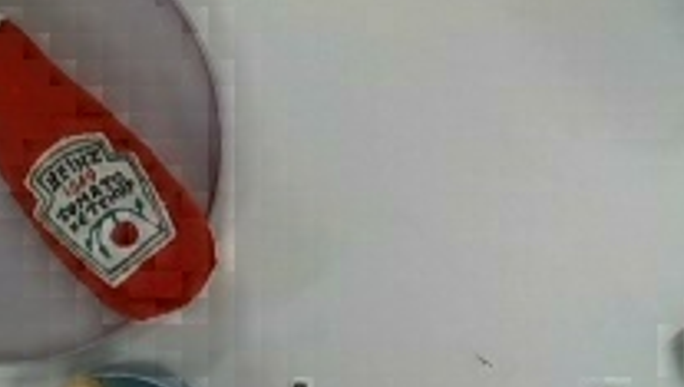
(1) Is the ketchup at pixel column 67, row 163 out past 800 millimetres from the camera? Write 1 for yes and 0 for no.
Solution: 0
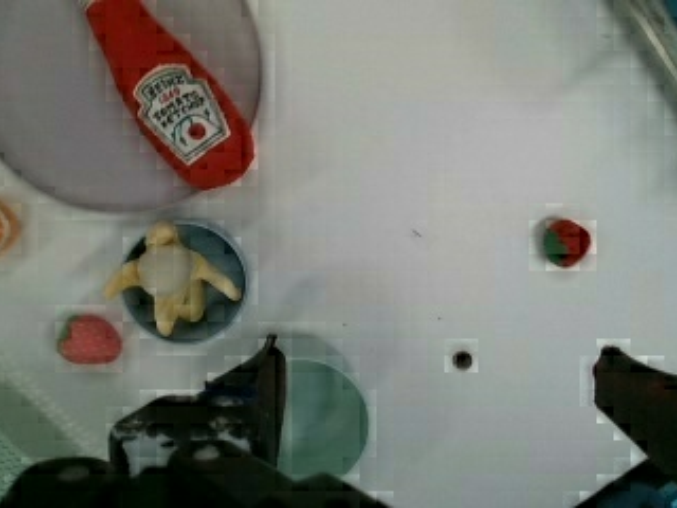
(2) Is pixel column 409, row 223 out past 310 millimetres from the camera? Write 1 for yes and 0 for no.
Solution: 1
